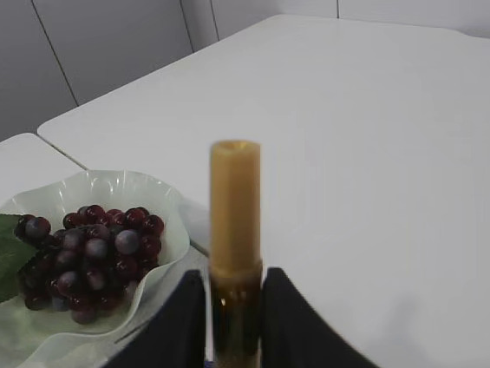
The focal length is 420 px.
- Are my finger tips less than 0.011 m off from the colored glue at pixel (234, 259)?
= No.
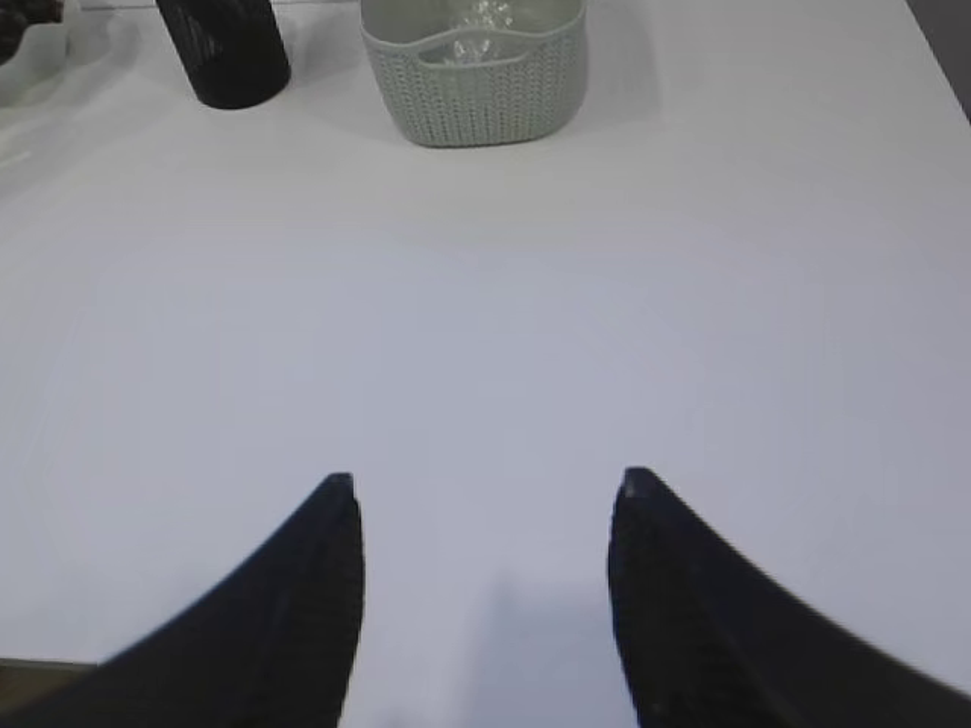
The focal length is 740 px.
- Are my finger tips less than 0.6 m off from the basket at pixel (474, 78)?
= Yes.
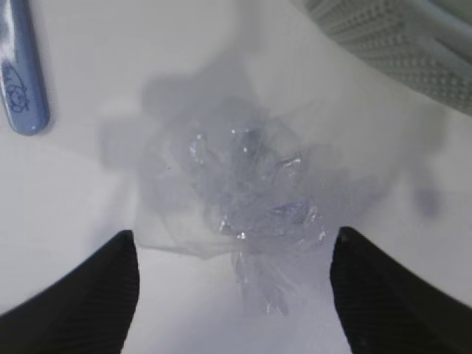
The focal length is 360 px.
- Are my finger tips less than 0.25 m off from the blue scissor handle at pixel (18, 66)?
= Yes.
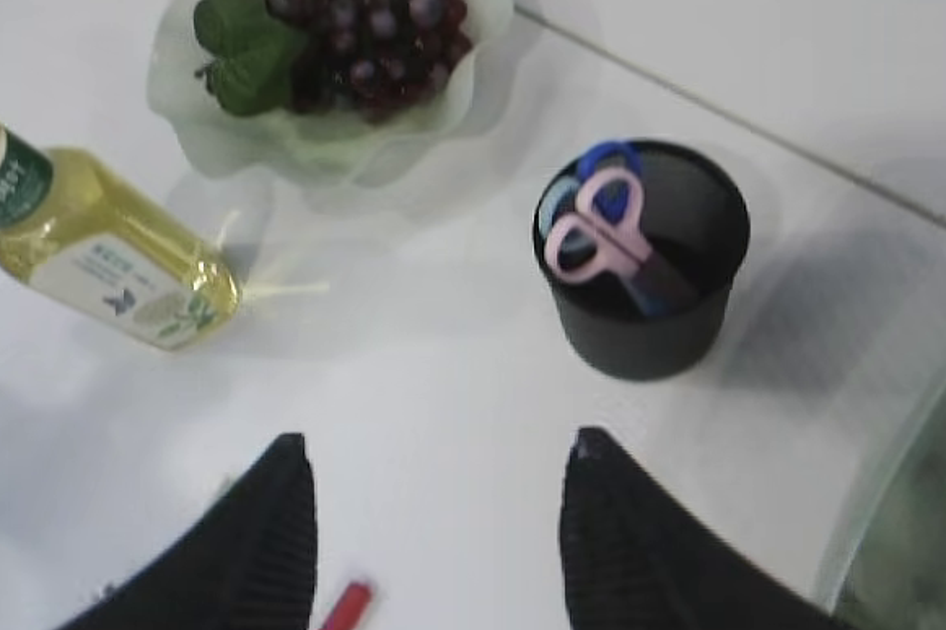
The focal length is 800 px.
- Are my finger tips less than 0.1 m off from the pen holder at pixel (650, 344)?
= No.
